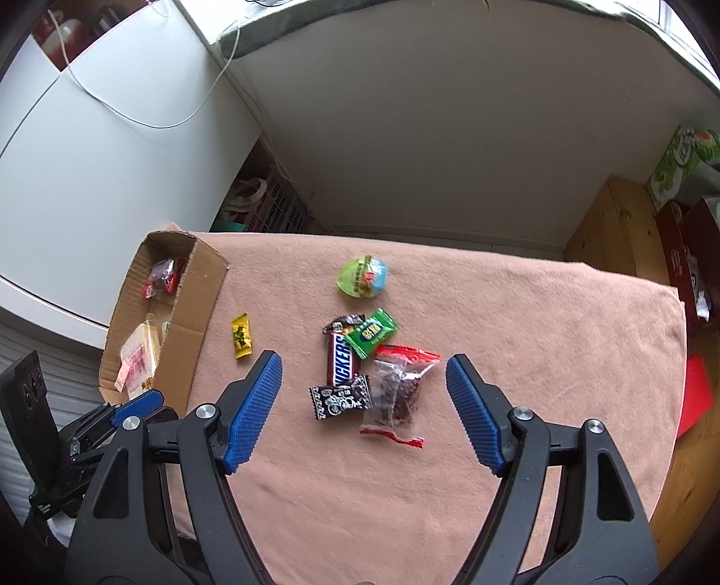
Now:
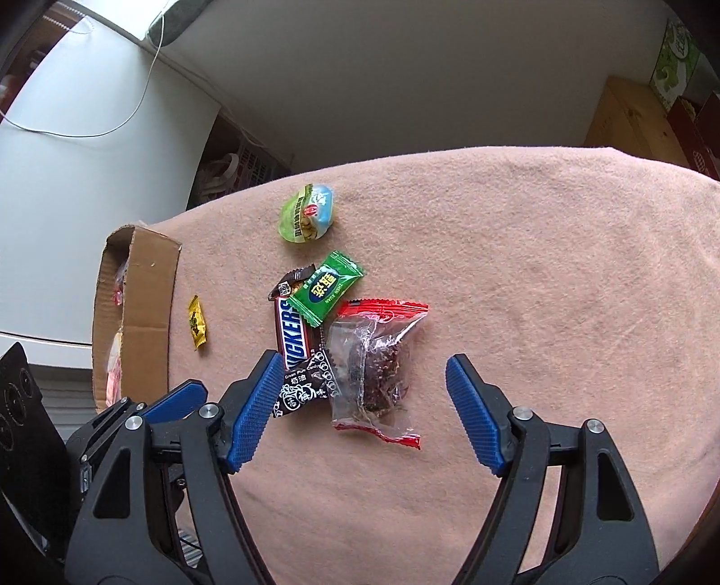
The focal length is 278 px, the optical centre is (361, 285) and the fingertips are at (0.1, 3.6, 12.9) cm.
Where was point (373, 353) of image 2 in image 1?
[404, 380]
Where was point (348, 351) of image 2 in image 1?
[383, 378]
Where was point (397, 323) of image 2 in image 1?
[420, 364]
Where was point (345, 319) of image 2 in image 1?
[382, 356]
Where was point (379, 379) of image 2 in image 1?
[406, 397]
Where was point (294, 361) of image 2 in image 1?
[341, 380]
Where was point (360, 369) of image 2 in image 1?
[394, 389]
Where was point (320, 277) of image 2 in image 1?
[369, 325]
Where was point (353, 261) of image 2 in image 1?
[391, 318]
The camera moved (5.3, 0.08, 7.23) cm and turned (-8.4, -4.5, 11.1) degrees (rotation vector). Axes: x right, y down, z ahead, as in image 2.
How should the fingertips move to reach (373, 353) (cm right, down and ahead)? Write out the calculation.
In image 1: (404, 380)
Lens distortion: small
Corrected for the turn = (404, 380) rotated by (8.4, 4.5, -11.1) degrees = (438, 326)
Shift in x = 438 - 373 = 65 px
Pixels from centre = 438 - 361 = 77 px
Depth = (focal length * move right - pixels from centre * move ahead) / shift = (278 * 5.3 - 77 * 7.23) / 65 = (1473.4 - 556.71) / 65 = 916.69 / 65 = 14.1 cm
Right of the camera = (x - centre x) * depth / focal length = (373 - 361) * 14.1 / 278 = 0.6 cm
Down from the camera = (y - centre y) * depth / focal length = (353 - 285) * 14.1 / 278 = 3.4 cm
From the fingertips = (right, down, depth) - fingertips = (0.6, 3.4, 14.1) - (0.1, 3.6, 12.9) = (0.5, -0.2, 1.2) cm
Is that point where the fingertips would close? maybe
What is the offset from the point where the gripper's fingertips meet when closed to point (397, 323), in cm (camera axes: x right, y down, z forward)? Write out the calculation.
In image 1: (420, 364)
Lens distortion: too large to triangulate
Depth by eye ≈ 13.7 cm
Right of the camera = (x - centre x) * depth / focal length = (397 - 361) * 13.7 / 278 = 1.8 cm
Down from the camera = (y - centre y) * depth / focal length = (323 - 285) * 13.7 / 278 = 1.9 cm
From the fingertips = (right, down, depth) - fingertips = (1.8, 1.9, 13.7) - (0.1, 3.6, 12.9) = (1.7, -1.7, 0.8) cm
Is that point where the fingertips would close? maybe
